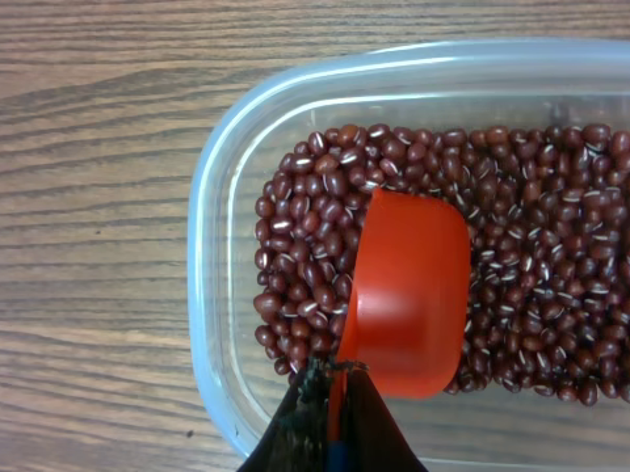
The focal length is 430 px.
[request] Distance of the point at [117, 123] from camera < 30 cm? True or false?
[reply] true
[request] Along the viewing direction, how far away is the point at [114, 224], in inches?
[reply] 7.9 in
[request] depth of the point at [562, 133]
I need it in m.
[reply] 0.129 m
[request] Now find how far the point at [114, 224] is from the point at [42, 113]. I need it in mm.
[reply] 62 mm
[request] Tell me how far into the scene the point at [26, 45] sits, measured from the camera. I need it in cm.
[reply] 20.4 cm
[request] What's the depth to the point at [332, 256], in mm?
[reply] 145 mm
